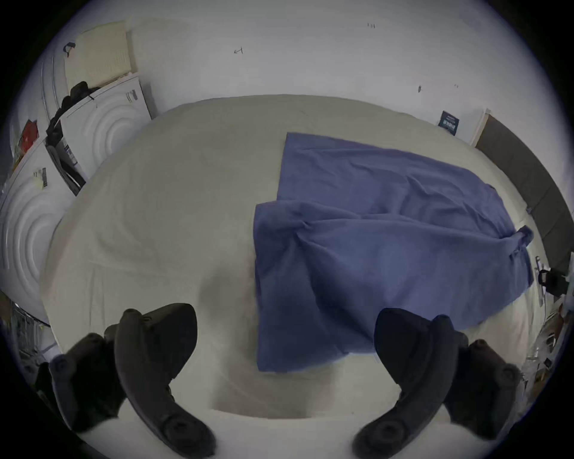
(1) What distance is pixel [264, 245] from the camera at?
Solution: Roughly 0.164 meters from the viewpoint.
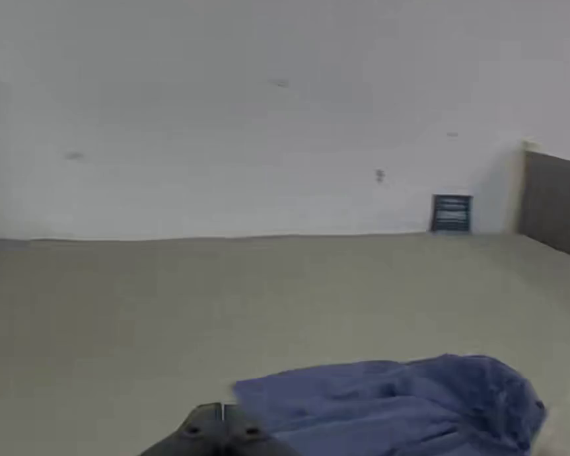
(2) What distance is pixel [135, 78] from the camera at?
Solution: Roughly 0.993 meters from the viewpoint.
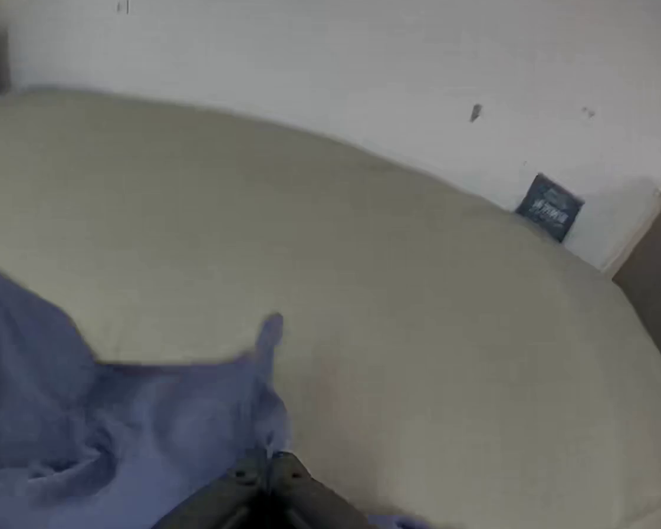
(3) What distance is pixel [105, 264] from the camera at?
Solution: Roughly 0.291 meters from the viewpoint.
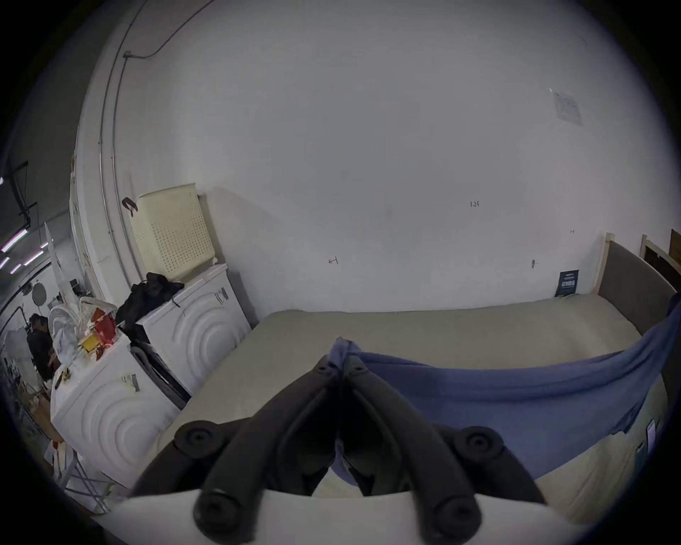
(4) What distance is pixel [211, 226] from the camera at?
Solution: Roughly 1.054 meters from the viewpoint.
